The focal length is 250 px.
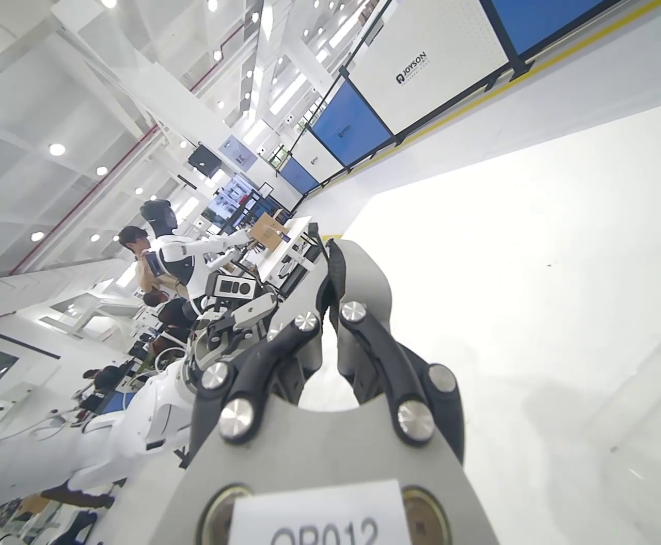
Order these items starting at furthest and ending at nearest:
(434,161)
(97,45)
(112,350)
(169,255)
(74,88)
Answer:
(112,350)
(74,88)
(97,45)
(434,161)
(169,255)

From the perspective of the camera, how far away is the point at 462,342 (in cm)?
26.3

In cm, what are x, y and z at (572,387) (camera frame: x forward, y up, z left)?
(17.9, -9.8, -18.5)

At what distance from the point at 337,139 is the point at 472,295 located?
143.65 inches

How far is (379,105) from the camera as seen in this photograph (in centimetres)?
263.7

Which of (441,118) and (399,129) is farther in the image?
(399,129)

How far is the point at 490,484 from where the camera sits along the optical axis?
7.03 inches

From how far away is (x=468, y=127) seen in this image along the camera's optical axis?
6.042 feet

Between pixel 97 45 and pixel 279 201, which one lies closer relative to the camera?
pixel 97 45

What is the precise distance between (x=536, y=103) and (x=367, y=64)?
168.4cm

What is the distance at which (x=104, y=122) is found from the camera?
3.882m

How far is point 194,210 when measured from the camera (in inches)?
199.67

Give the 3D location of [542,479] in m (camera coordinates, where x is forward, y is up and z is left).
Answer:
(0.162, -0.154, -0.147)

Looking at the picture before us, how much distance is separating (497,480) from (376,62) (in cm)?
303.7

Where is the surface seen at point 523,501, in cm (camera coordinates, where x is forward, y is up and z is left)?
(16.2, -16.9, -13.3)

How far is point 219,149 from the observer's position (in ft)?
12.398

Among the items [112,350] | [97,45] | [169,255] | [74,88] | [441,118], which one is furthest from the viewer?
[112,350]

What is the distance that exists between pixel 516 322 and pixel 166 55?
227.95 inches

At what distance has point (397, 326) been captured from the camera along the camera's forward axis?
1.148 feet

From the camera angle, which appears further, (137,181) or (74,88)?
(137,181)

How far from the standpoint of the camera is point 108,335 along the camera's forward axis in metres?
5.176

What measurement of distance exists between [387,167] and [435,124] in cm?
60.2

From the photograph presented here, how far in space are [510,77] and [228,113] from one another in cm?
554.9
